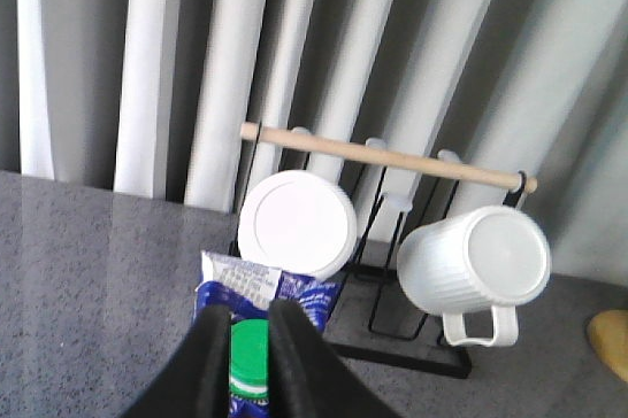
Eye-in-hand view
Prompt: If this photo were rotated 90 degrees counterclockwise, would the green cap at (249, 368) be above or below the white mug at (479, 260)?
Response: below

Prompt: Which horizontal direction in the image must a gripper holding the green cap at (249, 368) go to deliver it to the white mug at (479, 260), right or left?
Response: right

